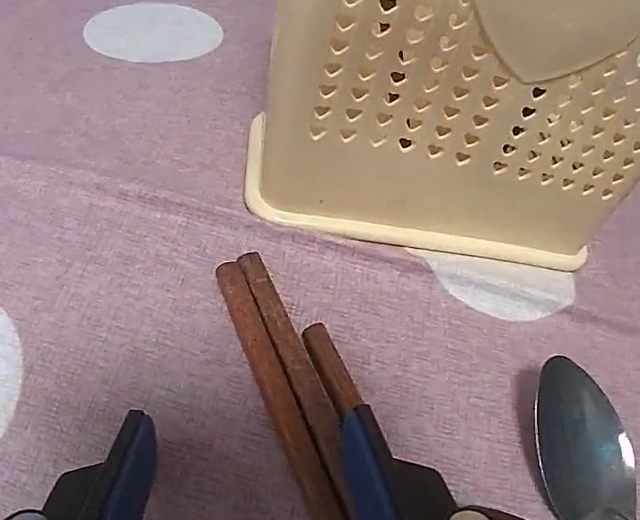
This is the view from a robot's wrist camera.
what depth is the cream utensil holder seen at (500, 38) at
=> 0.127 meters.
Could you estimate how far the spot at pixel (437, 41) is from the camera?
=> 0.130 meters.
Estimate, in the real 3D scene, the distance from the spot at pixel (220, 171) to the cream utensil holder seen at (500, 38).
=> 0.106 meters.
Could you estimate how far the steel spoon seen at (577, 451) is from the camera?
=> 0.135 meters.
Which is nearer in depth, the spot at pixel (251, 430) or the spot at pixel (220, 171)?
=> The spot at pixel (251, 430).
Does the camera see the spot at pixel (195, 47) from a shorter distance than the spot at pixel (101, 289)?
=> Nope.
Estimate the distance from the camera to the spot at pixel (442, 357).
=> 0.159 meters.
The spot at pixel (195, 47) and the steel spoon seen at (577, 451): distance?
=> 0.229 meters.
